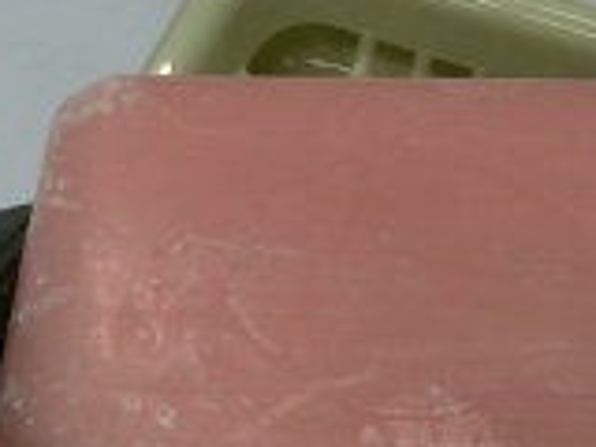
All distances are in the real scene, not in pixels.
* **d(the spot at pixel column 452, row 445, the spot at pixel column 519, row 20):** 77 millimeters
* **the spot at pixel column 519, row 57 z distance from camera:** 125 millimeters
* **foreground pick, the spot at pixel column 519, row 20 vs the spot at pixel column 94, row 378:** the spot at pixel column 94, row 378
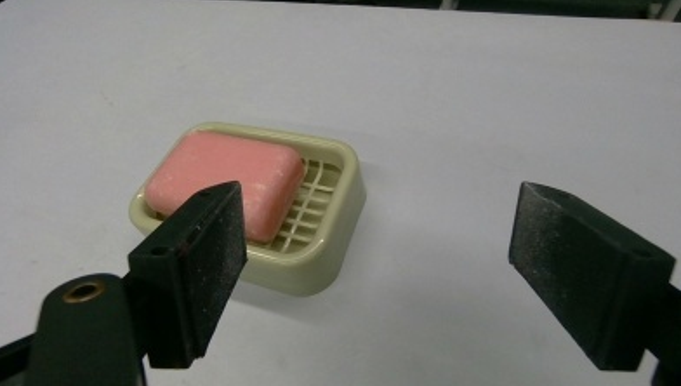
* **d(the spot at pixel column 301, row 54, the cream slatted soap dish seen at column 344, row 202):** 192 millimeters
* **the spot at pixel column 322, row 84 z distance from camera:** 307 millimeters
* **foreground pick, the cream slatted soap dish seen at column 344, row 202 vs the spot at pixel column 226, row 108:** the cream slatted soap dish seen at column 344, row 202
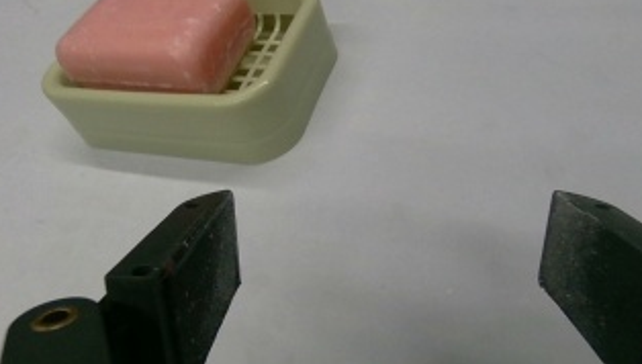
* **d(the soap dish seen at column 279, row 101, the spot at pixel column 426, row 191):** 67 millimeters
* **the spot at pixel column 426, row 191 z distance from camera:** 163 millimeters
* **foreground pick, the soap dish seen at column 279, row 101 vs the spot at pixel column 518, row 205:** the spot at pixel column 518, row 205
